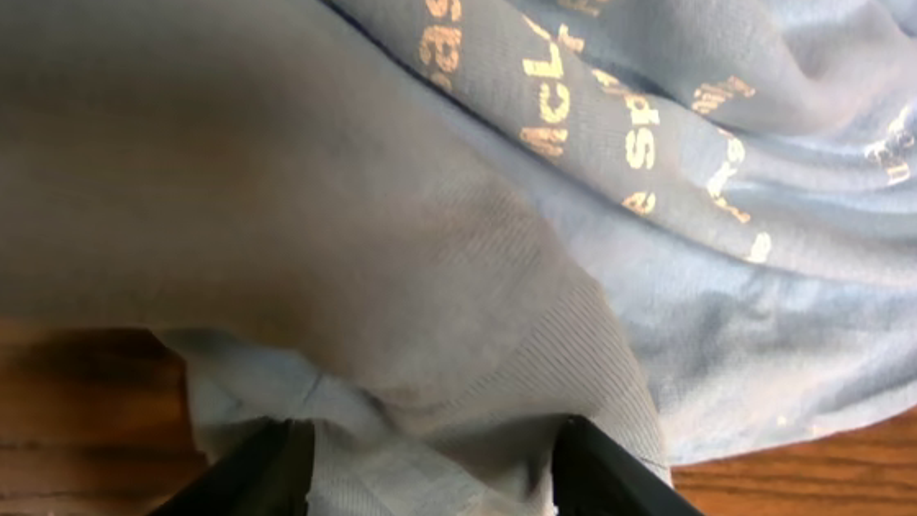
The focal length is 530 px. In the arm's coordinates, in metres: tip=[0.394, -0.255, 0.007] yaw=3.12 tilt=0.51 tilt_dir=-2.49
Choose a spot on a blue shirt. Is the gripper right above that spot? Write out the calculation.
Blue shirt: pixel (402, 199)
Spot straight below the gripper: (431, 437)
Offset right in the image ≈ -0.006 m
Offset up in the image ≈ 0.042 m
Image right, in the arm's axes = (cos(yaw), sin(yaw)) = (cos(3.12), sin(3.12)) = (-1.000, 0.022)
Image up, in the arm's axes = (-sin(yaw), cos(yaw)) = (-0.022, -1.000)
Move = offset right × image right + offset up × image up = -0.006 × (-1.000, 0.022) + 0.042 × (-0.022, -1.000) = (0.005, -0.042) m
Target = tip + move = (0.394, -0.255) + (0.005, -0.042) = (0.399, -0.297) m
Distance to move = √(0.005² + (-0.042)²) = 0.042 m
Lined up (within 0.02 m)? 0.042 ≥ 0.02, so no
